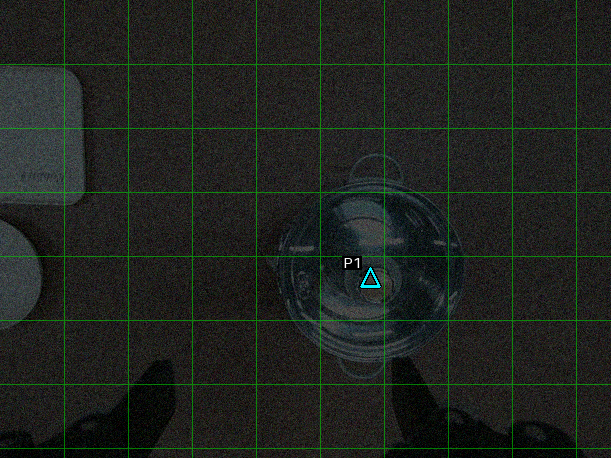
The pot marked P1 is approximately 23.9cm in width.
